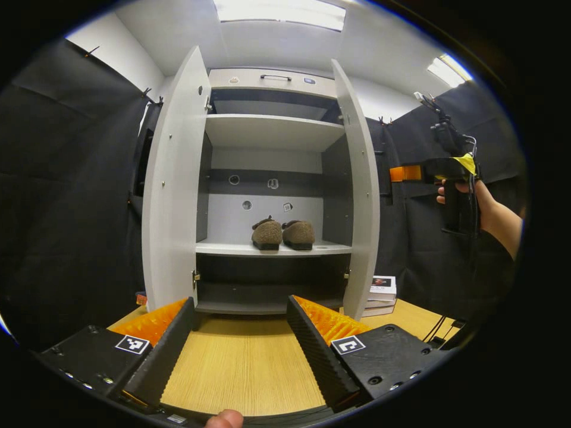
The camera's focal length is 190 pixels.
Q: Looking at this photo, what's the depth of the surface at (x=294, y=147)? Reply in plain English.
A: Relative to the camera, the surface at (x=294, y=147) sits at a depth of 78.4 centimetres.
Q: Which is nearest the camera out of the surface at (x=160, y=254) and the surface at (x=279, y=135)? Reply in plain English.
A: The surface at (x=160, y=254) and the surface at (x=279, y=135) differ in depth, and the closer of them is the surface at (x=160, y=254).
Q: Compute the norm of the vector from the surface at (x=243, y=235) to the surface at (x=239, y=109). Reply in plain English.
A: The segment joining the surface at (x=243, y=235) and the surface at (x=239, y=109) has a length of 62.3 centimetres.
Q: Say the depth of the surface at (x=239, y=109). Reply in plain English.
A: From where the picture was taken, the surface at (x=239, y=109) is about 67.4 centimetres away.
